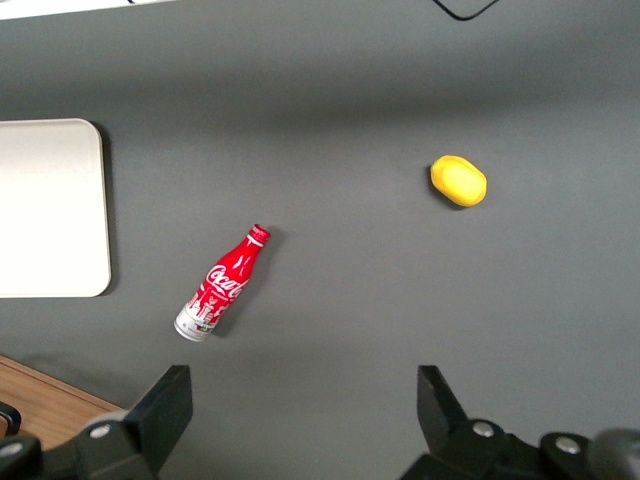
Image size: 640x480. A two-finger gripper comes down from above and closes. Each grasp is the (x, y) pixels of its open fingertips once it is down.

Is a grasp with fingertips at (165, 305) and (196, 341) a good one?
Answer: No

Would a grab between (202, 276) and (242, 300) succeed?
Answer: Yes

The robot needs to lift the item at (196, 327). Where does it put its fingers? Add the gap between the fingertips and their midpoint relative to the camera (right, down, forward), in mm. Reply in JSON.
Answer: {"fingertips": [[208, 266], [247, 295]], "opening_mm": 72, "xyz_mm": [-143, 60, 570]}

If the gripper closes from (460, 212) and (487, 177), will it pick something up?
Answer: Yes

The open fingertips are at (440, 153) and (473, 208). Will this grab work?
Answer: Yes

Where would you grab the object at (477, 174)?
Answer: [[438, 201], [473, 161]]

